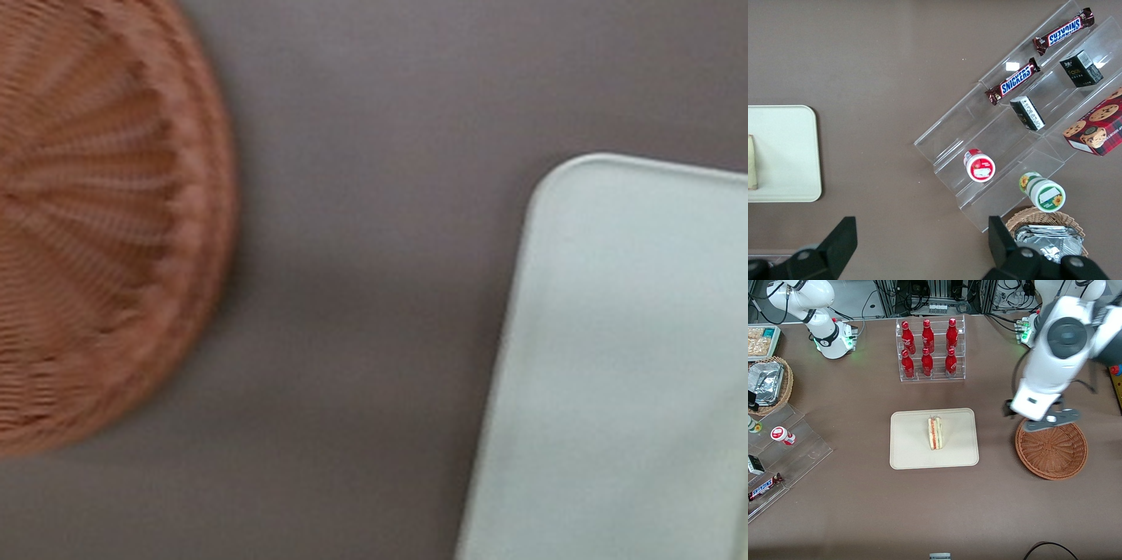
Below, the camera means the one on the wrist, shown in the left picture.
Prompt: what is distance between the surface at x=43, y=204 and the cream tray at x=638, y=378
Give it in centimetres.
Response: 33.8 centimetres

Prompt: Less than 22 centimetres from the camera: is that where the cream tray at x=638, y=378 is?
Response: no

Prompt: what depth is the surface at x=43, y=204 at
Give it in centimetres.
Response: 50.4 centimetres

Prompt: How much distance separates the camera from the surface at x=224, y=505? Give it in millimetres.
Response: 556 millimetres

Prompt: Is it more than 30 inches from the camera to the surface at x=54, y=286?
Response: no

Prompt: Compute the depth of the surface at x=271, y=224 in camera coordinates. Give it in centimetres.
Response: 52.1 centimetres

